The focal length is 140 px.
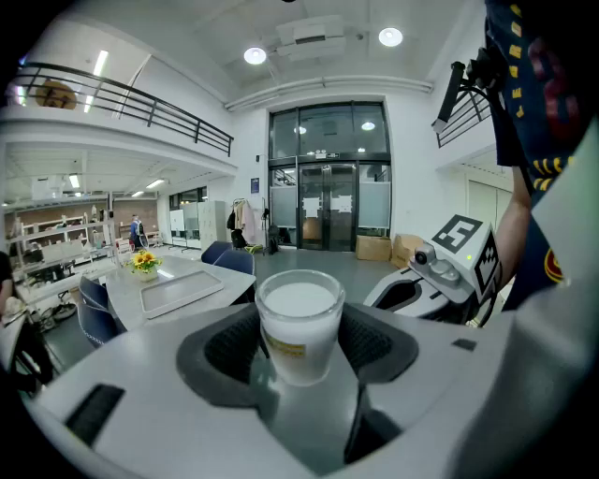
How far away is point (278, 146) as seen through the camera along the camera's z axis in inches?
155.61

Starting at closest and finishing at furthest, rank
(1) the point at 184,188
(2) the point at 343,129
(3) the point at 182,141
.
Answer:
(3) the point at 182,141 → (2) the point at 343,129 → (1) the point at 184,188

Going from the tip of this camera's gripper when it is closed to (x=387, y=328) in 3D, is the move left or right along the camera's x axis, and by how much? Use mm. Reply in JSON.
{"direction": "right", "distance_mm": 34}

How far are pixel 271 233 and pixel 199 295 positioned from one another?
3521mm

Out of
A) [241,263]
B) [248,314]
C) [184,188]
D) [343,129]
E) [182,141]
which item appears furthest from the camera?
[184,188]

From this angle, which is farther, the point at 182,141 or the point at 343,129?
the point at 343,129

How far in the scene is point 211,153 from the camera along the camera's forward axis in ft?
10.22

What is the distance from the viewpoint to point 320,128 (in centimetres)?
356.7

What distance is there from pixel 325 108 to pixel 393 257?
15.329ft

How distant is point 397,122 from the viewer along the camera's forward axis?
264.8 cm

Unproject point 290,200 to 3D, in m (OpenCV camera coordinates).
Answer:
(-0.245, -1.098, 4.087)

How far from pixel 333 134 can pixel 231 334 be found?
4.73m

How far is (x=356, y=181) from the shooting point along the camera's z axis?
358.7 cm

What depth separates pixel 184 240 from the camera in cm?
480.8

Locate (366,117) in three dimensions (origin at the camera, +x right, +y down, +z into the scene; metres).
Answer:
(1.993, -3.563, 3.182)

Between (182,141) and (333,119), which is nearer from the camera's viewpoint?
(182,141)

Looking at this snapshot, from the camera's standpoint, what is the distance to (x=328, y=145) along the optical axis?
359.2cm

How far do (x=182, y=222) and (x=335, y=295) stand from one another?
670.7 centimetres

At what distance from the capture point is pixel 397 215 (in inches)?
121.95

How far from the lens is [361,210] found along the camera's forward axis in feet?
12.10

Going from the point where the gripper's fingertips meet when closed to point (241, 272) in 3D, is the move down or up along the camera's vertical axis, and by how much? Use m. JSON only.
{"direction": "down", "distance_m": 0.167}

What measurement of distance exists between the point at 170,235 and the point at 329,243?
6644 mm

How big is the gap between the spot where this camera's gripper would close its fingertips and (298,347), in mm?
42

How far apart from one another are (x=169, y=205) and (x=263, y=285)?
7.75 m

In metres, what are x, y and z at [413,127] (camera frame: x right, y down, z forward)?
(3.023, -2.920, 2.540)

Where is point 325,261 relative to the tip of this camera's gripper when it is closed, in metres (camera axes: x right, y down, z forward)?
(0.598, 0.495, 3.079)

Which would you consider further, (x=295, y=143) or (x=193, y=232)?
(x=193, y=232)
